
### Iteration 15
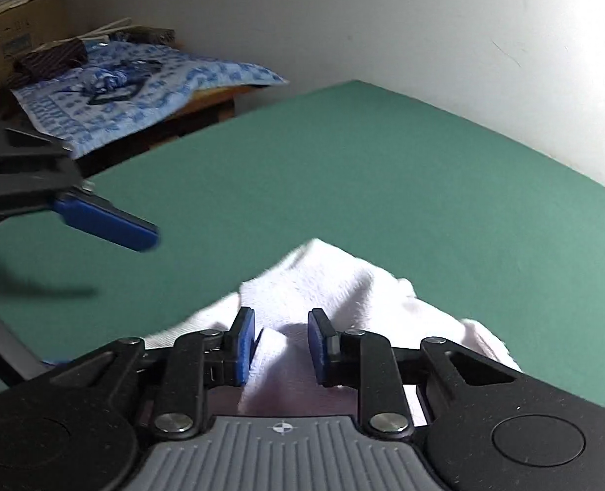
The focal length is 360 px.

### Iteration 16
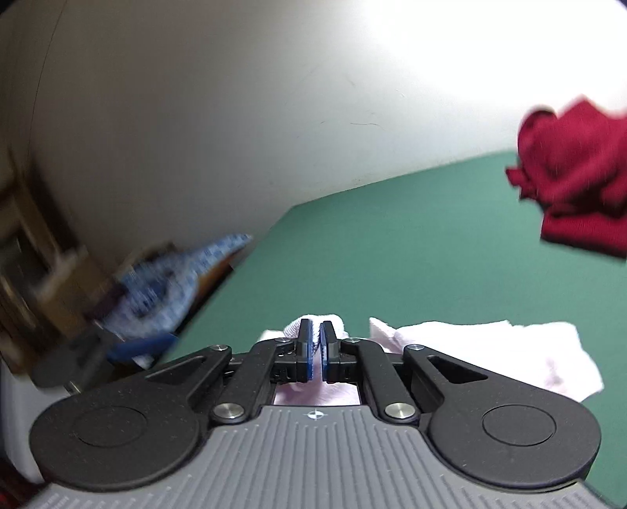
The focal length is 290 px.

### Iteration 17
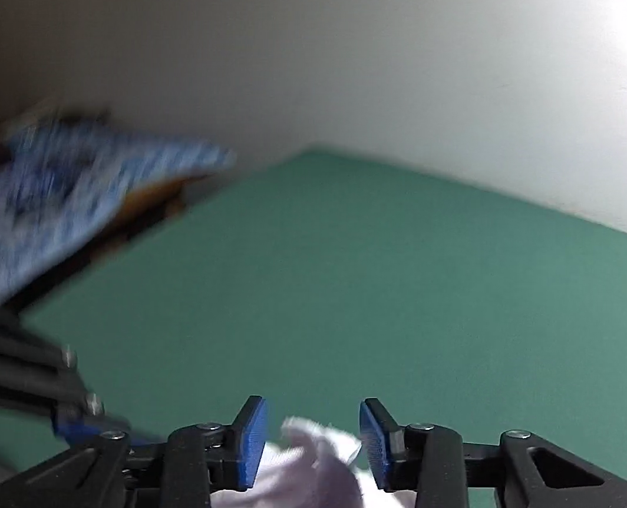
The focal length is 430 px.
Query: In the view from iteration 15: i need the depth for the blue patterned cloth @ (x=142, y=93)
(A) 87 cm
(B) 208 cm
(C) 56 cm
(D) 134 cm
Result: C
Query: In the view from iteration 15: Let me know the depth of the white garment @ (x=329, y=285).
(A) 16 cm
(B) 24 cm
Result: A
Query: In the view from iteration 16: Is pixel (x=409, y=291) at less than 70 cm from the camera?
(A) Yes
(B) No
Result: A
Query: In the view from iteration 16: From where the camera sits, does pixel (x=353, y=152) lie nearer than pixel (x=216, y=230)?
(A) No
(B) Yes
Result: B
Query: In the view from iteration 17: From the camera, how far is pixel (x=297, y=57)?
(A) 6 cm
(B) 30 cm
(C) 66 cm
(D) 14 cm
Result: C
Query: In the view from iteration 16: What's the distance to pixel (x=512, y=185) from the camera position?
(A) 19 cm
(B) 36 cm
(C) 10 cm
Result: B
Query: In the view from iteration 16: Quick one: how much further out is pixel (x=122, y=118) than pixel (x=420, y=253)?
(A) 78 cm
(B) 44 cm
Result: B
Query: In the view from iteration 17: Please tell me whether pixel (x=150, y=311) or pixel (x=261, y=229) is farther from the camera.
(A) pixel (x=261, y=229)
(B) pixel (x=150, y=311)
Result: A
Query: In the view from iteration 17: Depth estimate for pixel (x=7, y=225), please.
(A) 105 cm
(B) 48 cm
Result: B
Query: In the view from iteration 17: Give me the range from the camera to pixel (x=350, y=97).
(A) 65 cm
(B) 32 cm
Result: A
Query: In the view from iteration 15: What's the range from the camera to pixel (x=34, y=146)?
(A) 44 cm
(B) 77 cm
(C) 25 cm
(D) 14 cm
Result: D
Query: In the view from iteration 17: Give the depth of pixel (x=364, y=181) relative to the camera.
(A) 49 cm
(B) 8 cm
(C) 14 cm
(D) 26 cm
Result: A
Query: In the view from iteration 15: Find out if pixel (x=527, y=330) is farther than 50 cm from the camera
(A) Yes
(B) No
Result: B
